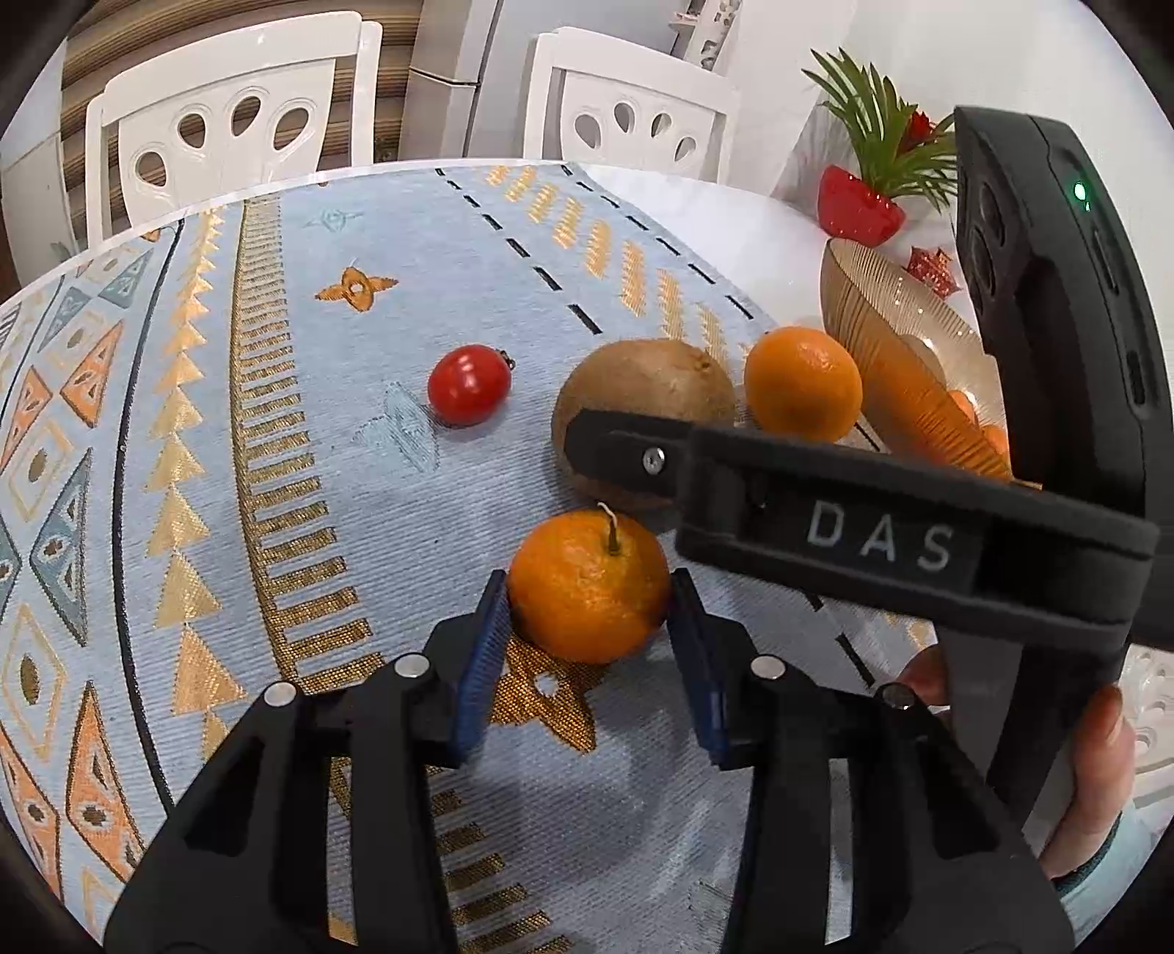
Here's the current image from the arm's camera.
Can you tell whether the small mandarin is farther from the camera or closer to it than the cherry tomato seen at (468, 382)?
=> closer
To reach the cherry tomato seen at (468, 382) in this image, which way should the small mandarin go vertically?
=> up
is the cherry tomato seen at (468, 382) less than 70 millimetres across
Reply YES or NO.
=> YES
